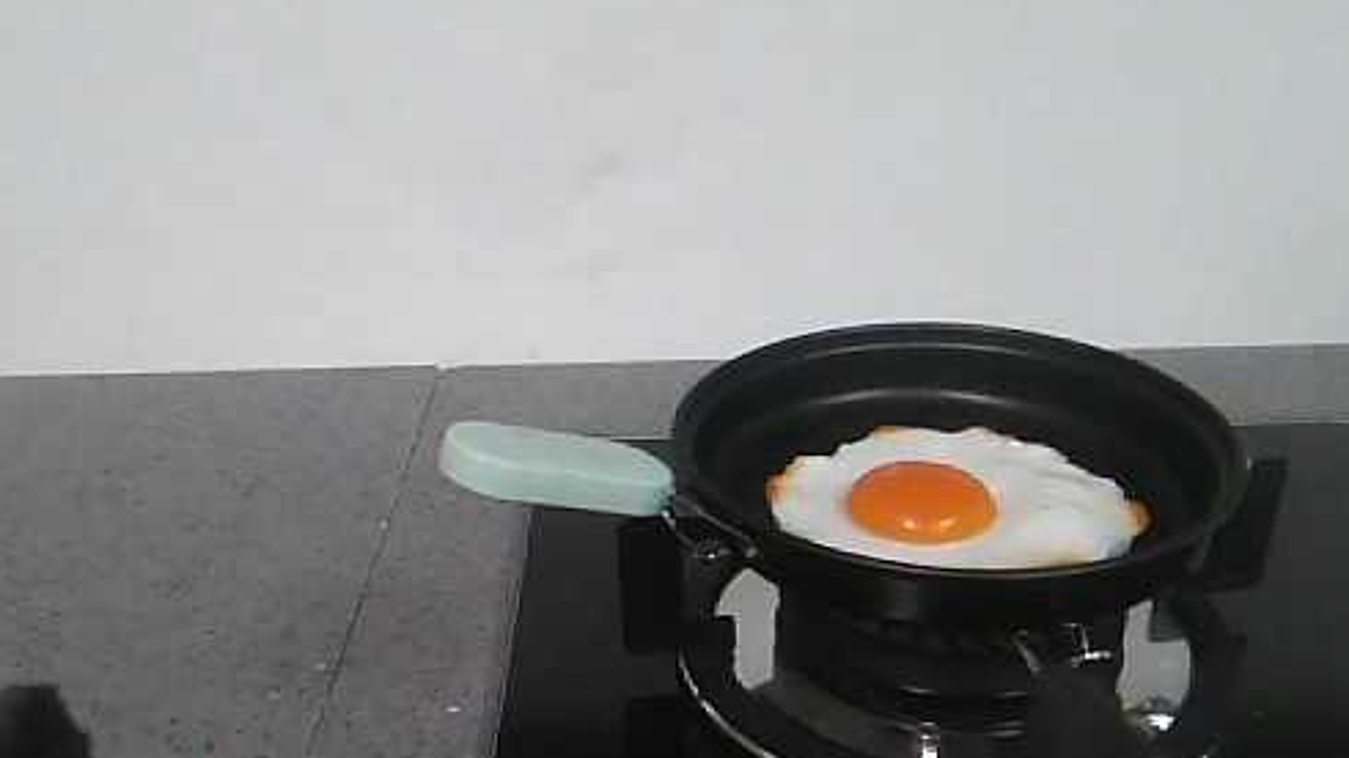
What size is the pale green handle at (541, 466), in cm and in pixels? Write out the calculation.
Actual span ≈ 6.3 cm
Edges: (443, 452), (672, 485)
Span in the image = √((672 - 443)² + (485 - 452)²) = 231 px
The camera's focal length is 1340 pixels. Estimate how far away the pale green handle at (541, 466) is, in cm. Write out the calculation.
Distance = focal length × actual span / span in the image = 1340 × 6.3 / 231 = 36.5 cm
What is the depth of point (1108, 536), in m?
0.383
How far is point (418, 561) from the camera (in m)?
0.533
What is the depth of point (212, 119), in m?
0.643
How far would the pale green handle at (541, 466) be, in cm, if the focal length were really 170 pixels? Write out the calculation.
Distance = focal length × actual span / span in the image = 170 × 6.3 / 231 = 4.6 cm
